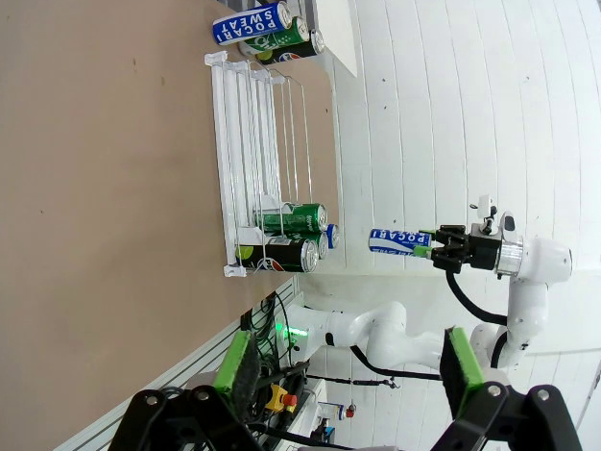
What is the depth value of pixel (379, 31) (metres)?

1.88 m

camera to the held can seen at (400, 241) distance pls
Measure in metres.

0.71 m

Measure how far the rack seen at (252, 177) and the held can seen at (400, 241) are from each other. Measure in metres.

0.33 m

